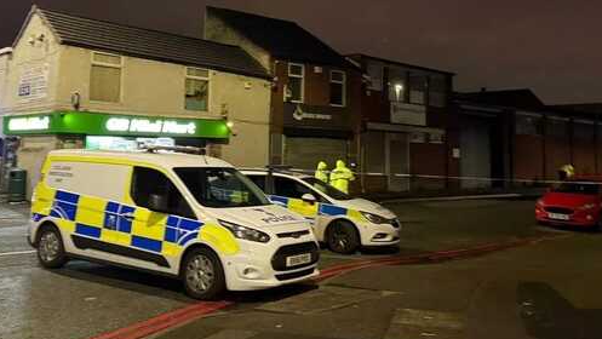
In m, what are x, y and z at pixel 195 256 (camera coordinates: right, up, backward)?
(-1.38, -1.14, -7.02)

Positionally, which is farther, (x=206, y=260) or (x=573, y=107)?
(x=573, y=107)

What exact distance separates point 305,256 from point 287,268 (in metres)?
0.41

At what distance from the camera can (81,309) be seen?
643 cm

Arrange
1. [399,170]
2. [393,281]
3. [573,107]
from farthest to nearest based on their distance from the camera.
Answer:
[573,107], [399,170], [393,281]

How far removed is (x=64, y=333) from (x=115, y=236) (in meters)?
2.31

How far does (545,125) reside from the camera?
36.3 meters

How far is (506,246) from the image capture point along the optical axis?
12.5 metres

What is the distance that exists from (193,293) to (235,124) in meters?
16.1

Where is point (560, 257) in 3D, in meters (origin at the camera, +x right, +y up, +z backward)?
(5.38, -1.82, -10.91)

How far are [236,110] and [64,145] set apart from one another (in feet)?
23.3

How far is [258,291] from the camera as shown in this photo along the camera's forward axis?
7.49 metres

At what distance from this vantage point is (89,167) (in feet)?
27.4

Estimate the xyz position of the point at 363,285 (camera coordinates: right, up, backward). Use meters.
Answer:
(0.94, -1.72, -7.89)

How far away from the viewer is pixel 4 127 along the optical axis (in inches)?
824

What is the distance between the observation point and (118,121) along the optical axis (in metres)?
19.1

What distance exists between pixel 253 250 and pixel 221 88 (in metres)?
16.4

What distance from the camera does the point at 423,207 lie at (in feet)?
69.0

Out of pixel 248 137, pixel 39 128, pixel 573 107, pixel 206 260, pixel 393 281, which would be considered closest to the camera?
pixel 206 260

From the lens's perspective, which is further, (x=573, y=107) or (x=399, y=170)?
(x=573, y=107)

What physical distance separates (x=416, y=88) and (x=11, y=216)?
20.9 m

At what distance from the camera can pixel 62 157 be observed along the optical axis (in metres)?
8.81

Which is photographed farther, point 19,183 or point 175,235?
point 19,183
